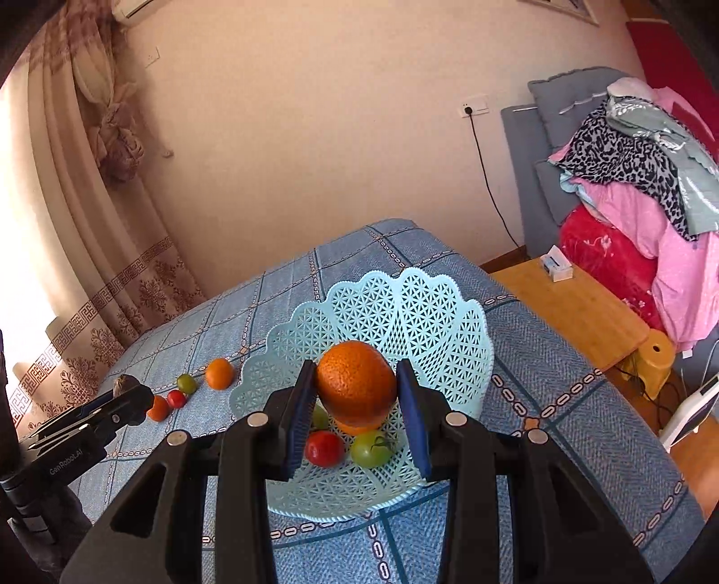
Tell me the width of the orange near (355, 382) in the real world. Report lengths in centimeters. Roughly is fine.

3 cm

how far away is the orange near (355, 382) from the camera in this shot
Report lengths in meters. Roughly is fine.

0.11 m

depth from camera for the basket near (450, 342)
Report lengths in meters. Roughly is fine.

0.20 m

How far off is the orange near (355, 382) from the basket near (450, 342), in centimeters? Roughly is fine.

12 cm

